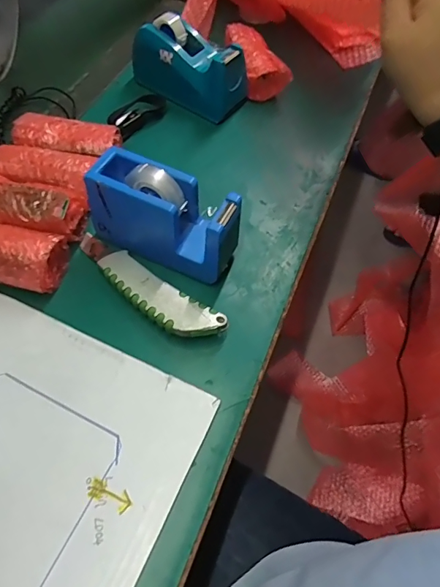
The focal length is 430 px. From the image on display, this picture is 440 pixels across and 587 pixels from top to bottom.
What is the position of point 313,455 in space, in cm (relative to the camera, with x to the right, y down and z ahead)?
(22.0, 38.1, 101.6)

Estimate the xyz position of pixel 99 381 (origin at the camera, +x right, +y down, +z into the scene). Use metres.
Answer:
(-0.095, 0.070, 0.339)

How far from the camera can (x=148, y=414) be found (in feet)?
1.08

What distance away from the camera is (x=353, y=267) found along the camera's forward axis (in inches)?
51.02

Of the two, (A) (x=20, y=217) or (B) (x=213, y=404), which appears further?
(A) (x=20, y=217)

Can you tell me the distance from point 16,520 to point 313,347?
40.00 inches

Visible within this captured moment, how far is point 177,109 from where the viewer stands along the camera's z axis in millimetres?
515

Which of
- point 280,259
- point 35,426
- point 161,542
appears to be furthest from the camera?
point 280,259

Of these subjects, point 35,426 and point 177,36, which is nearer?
point 35,426

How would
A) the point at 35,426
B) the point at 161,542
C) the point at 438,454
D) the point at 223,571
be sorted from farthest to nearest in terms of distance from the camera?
the point at 438,454 → the point at 223,571 → the point at 35,426 → the point at 161,542

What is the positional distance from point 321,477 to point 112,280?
80.5cm

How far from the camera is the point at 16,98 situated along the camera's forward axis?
48.6 cm

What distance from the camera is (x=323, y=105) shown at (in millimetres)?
547

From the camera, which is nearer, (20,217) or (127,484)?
(127,484)

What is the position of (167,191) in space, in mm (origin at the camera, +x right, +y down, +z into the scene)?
(-43, -83, 347)

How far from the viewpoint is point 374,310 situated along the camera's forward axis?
47.58 inches

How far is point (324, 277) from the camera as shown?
125.7cm

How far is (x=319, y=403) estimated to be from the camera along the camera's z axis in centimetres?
105.9

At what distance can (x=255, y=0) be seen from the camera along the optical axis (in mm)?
599

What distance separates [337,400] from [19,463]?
0.88 m

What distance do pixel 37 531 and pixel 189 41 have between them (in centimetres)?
50.2

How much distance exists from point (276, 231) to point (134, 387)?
20.6 cm

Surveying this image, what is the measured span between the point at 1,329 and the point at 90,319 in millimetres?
71
